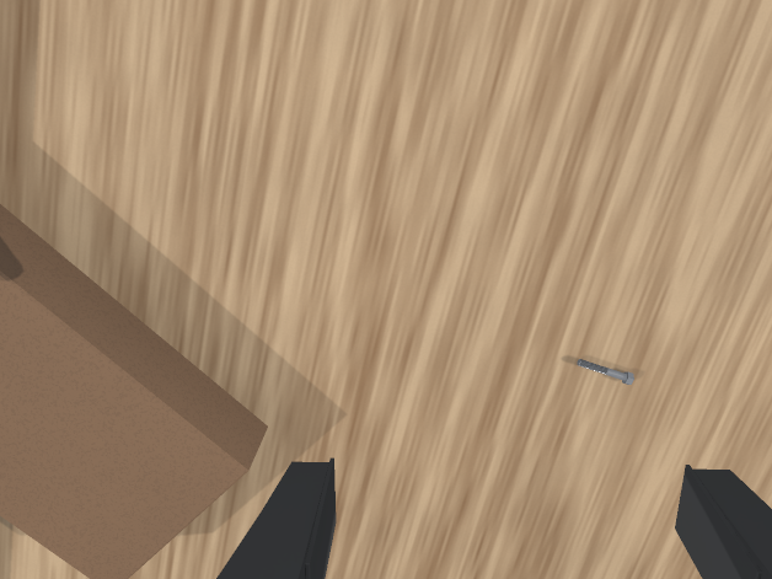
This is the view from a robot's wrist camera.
Which way is the bolt, left or right of the gripper jaws? Reply in plain English.
Confirmed: right.
Compute the lateral displacement of the box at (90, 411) from the center of the fingertips. [m] Reply in plain English.
Approximately 0.137 m to the left.
how far forward must the claw go to be level with the bolt
[m] Reply in plain English.
Approximately 0.118 m.
Sideways move to line up with the surface at (87, 471), please. [m] Reply in plain English.
It comes to 0.142 m to the left.
Determine the left-right offset of the surface at (198, 268) from the fingertips. [m] Reply in plain English.
My estimate is 0.104 m to the left.
Relative to the claw's center line in the wrist camera, how far up or down is the surface at (198, 268) in m? Reply in plain English.
It's 0.004 m up.
I want to know how far the surface at (198, 268) is from the camera. [m] Reply in plain English.
That's 0.228 m.
